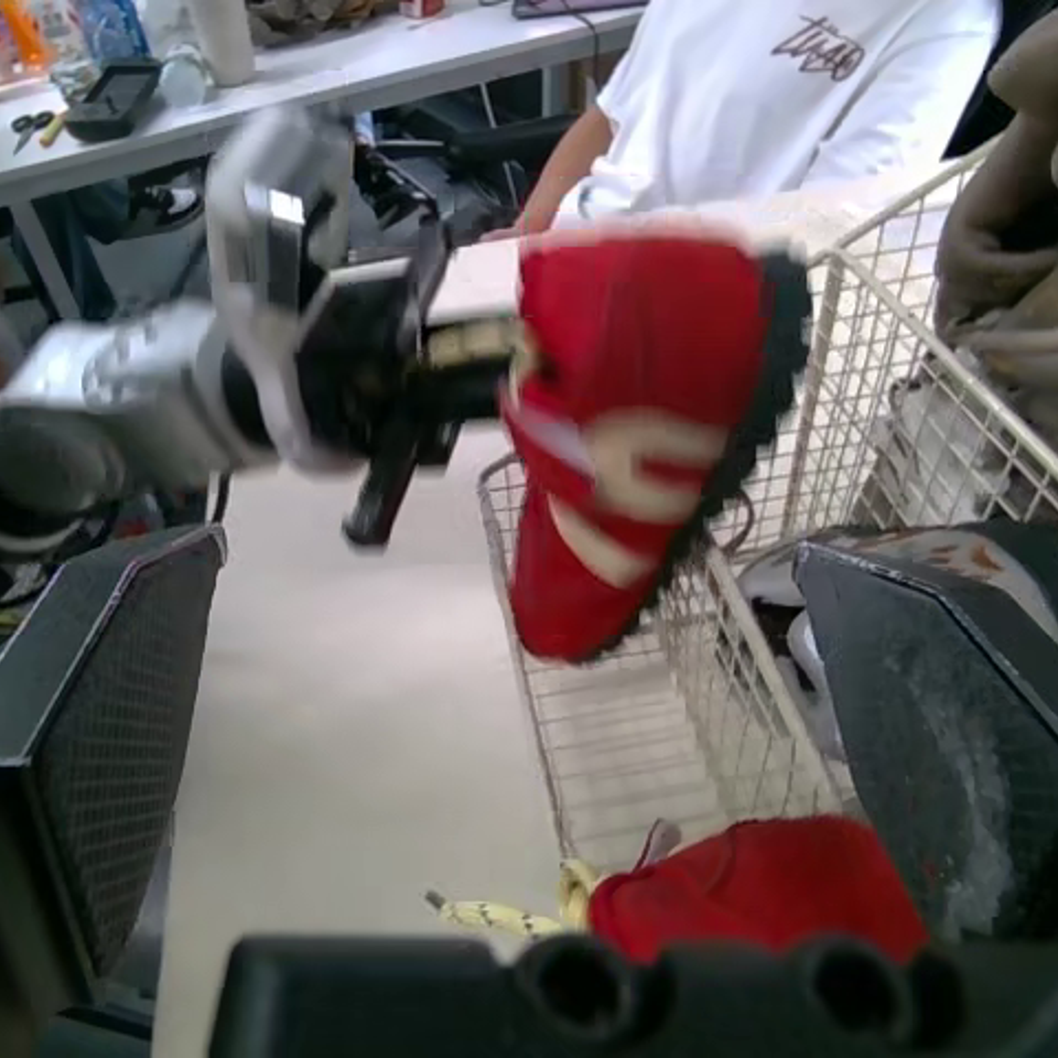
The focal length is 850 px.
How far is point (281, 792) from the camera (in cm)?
38.0
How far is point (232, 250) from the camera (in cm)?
21.7
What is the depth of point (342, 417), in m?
0.263
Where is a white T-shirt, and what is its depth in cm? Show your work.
Pixel: (735, 98)
Edge pixels: (608, 113), (989, 53)
Apparent span = √((989 − 608)² + (113 − 53)²) = 386 px
Actual span ≈ 39.2 cm
Distance from the camera = focal length × actual span ÷ apparent span = 850 × 39.2 ÷ 386 = 86.3 cm
